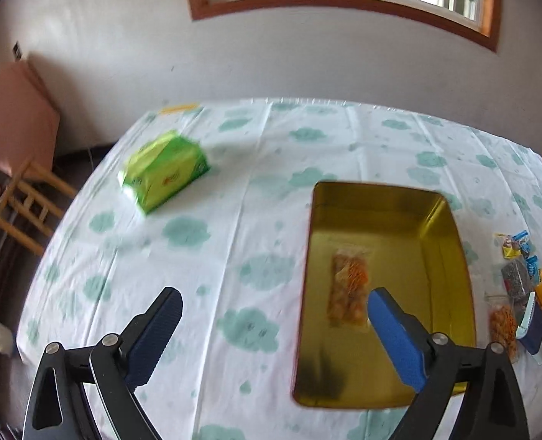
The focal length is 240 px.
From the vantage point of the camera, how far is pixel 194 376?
19.5 centimetres

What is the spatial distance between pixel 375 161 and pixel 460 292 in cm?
24.5

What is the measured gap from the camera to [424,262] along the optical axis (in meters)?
0.242

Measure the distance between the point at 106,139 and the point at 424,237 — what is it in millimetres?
2058

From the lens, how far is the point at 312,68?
952 millimetres

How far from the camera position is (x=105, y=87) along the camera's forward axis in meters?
1.113

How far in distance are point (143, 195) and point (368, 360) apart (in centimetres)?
35.3

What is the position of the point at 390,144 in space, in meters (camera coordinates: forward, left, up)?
(0.376, -0.217, 0.138)

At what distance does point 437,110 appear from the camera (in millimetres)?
926

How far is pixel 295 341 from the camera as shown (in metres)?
0.211

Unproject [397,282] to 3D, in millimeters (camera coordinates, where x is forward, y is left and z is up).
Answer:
(233, -143, -71)

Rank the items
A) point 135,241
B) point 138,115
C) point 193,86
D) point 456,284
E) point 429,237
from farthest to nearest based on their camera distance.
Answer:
point 138,115, point 193,86, point 135,241, point 429,237, point 456,284

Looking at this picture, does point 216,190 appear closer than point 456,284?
No

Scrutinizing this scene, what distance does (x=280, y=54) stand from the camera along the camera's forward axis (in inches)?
36.32

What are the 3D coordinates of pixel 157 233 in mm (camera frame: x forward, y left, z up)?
(307, 161, -19)

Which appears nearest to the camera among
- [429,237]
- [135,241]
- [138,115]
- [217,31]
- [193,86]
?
[429,237]

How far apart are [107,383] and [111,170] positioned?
1.683ft

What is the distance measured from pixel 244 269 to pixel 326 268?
0.093 metres

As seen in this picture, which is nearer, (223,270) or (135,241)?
(223,270)

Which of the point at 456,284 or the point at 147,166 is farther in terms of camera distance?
the point at 147,166

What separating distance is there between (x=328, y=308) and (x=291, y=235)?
9.9cm

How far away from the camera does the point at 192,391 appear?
0.184 meters

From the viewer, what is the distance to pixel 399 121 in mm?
424
